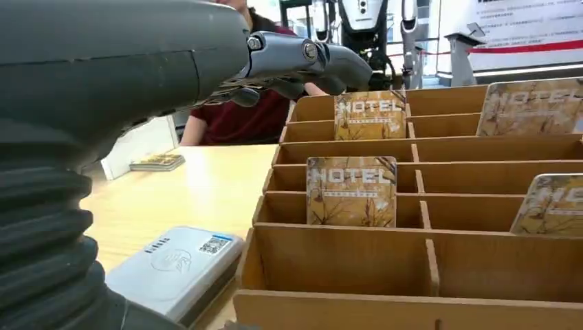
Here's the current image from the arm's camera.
Operator: I'm trying to figure out if the point at x=409, y=67 or the box located at x=344, y=264 is closer to the camera. Which? Use a full sentence.
Robot: Of the point at x=409, y=67 and the box located at x=344, y=264, nearest the camera position is the box located at x=344, y=264.
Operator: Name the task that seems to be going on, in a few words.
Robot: Sorting hotel cards into a rack
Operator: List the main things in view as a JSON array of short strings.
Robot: ["robot arm", "wooden rack with compartments", "hotel cards", "white device with a QR code", "table", "seated person", "background robot"]
Operator: What's the depth of the point at x=339, y=254 in this frame in meters? Round it. Use a full sentence.
Robot: The depth at the point at x=339, y=254 is 0.17 metres.
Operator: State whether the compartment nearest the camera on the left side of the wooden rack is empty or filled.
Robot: The nearest left compartment is empty.
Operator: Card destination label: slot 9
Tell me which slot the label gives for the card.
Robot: The label says the card should go in slot 9.
Operator: Quick one: depth of the point at x=441, y=168 in meters? Round it. Use a full sentence.
Robot: The distance from the camera to the point at x=441, y=168 is 0.18 metres.
